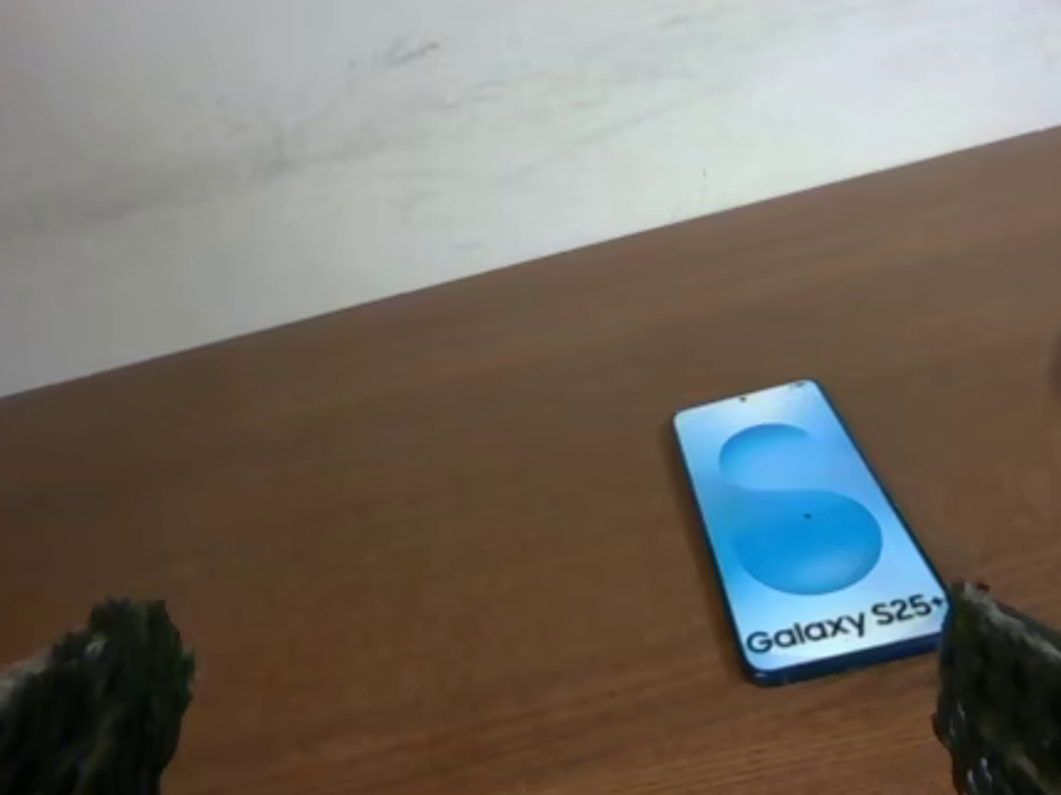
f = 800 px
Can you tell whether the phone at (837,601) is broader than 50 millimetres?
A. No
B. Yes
B
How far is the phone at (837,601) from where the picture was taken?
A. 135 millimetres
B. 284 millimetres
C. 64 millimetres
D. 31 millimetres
B
